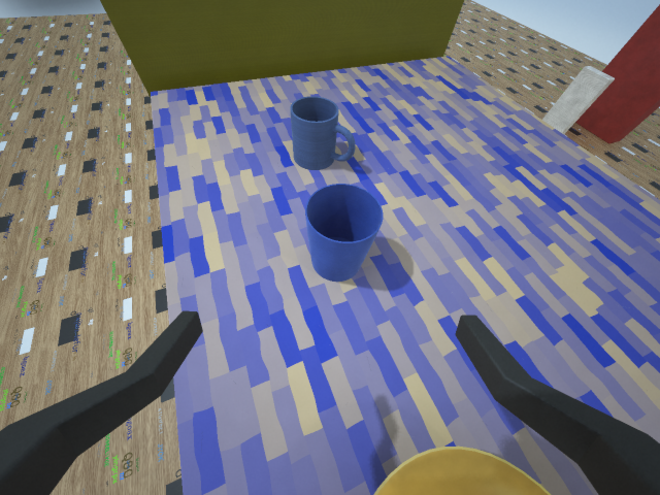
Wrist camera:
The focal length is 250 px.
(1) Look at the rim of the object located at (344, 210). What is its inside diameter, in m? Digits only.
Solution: 0.07
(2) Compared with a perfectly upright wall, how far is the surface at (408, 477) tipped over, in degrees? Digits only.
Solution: 42
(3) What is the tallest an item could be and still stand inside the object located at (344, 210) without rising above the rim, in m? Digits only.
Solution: 0.08
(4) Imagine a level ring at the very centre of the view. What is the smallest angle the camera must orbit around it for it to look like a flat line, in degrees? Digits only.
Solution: 57
